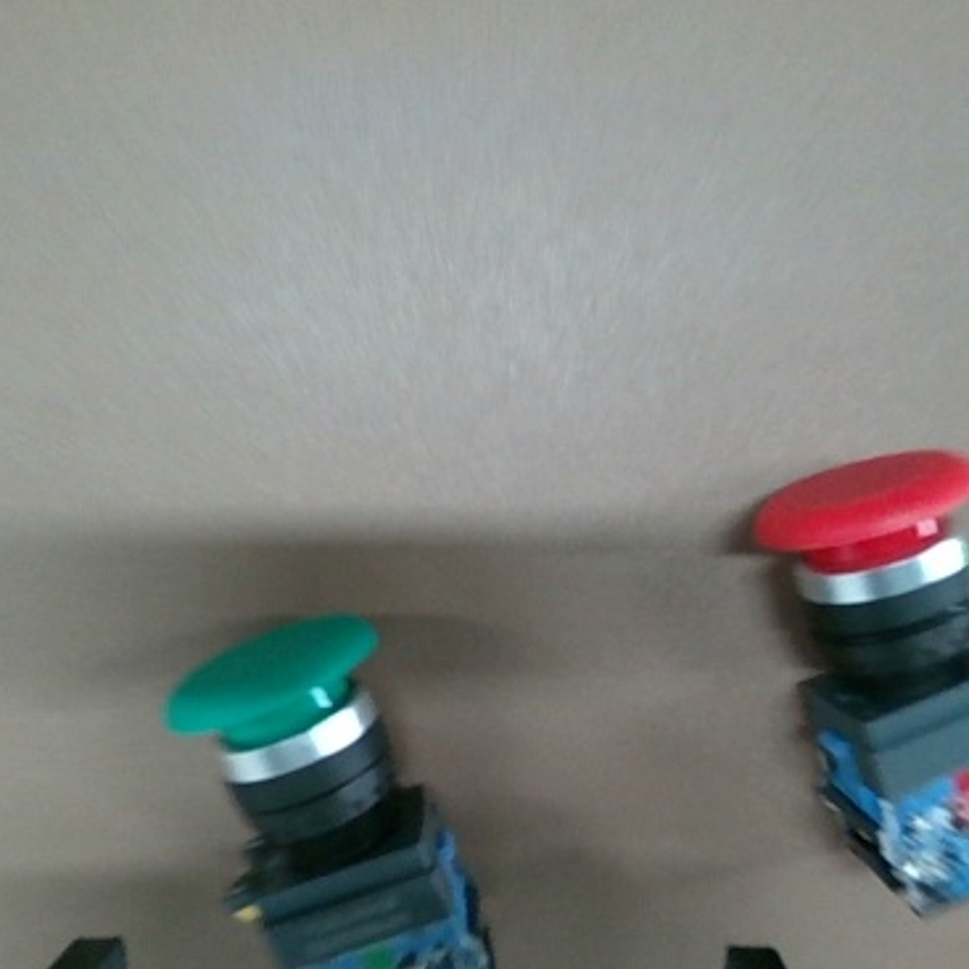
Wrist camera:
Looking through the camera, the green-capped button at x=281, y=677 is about 18 centimetres away.
